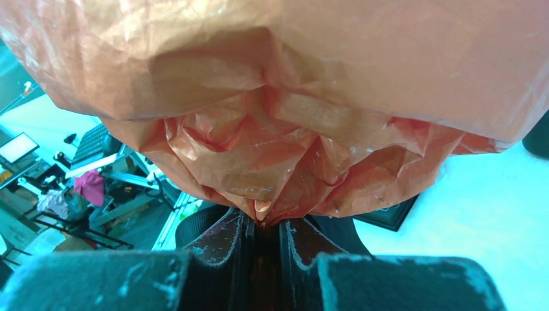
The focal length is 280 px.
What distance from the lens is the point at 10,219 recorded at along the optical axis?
295.4 cm

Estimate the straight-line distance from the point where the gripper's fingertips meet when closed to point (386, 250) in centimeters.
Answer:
42.9

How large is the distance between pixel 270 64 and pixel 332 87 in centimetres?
1.5

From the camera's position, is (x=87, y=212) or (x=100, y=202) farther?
(x=87, y=212)

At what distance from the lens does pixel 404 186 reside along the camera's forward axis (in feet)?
0.320

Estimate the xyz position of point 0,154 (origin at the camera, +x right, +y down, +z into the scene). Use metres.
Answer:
(-2.876, -0.031, 2.909)

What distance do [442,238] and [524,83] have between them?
1.545 ft

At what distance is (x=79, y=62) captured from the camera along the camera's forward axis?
0.065 m

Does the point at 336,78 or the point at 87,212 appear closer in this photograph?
the point at 336,78

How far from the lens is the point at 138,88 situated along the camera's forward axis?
6.4 centimetres

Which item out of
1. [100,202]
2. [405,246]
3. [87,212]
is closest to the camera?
[405,246]

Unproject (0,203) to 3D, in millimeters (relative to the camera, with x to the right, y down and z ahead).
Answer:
(-2854, 483, 2888)

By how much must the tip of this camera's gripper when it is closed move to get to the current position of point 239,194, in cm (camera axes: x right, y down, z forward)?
(-0.7, -0.9, -5.9)

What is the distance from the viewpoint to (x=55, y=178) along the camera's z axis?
2849 millimetres

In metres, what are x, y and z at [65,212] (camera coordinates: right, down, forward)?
(-2.162, 0.564, 2.852)

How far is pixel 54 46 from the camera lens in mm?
66

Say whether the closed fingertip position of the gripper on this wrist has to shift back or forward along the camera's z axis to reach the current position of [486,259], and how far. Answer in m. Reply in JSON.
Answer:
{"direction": "forward", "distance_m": 0.251}

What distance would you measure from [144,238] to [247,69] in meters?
2.996

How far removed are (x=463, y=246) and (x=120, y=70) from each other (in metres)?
0.519

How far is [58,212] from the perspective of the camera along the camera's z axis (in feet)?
9.229

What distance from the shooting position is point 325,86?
2.50 inches

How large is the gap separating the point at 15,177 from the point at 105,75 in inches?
148.58

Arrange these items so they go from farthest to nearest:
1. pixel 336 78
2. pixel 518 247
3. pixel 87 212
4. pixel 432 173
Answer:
pixel 87 212 → pixel 518 247 → pixel 432 173 → pixel 336 78

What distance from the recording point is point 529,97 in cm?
7.1

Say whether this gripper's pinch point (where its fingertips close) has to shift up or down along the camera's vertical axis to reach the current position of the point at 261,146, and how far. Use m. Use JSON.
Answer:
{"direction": "up", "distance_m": 0.024}

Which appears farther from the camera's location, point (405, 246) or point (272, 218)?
point (405, 246)
